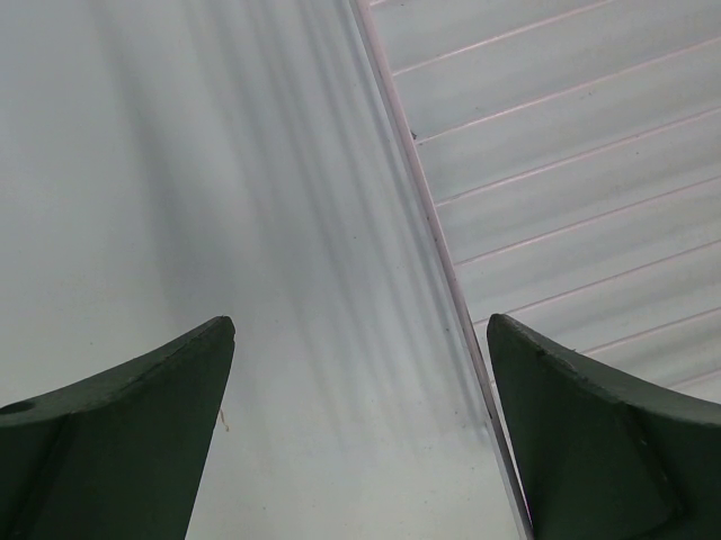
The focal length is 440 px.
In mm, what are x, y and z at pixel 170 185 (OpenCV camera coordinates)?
(-92, -39, 212)

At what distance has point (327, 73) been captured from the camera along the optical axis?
0.210 meters

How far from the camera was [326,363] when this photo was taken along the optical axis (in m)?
0.222

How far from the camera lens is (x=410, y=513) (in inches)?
9.14

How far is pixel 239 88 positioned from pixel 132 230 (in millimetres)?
86

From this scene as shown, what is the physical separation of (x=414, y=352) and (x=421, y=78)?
0.441 feet

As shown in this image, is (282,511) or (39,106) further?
(282,511)

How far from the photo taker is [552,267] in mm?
221

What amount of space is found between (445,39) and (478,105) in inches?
1.35

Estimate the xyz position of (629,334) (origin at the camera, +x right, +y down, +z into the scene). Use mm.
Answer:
(139, 36, 226)

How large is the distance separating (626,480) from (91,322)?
0.230 meters

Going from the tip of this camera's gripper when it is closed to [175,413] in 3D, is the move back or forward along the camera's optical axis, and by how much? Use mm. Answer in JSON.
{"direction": "back", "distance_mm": 45}

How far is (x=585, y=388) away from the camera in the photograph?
83 millimetres

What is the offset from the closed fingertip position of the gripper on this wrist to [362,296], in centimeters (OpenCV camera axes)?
(0.2, -0.2, 7.0)

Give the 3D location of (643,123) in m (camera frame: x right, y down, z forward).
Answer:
(0.140, -0.070, 0.216)

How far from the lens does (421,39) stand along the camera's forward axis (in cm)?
21.0

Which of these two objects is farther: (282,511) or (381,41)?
(282,511)

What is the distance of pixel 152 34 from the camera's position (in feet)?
0.674

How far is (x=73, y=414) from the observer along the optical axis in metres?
0.070

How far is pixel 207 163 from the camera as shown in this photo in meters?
0.212

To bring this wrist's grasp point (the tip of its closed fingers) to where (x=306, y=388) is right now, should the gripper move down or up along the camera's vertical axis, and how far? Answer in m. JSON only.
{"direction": "down", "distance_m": 0.045}

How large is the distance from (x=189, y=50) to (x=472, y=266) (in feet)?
0.557

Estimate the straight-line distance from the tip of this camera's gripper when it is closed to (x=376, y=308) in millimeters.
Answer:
72
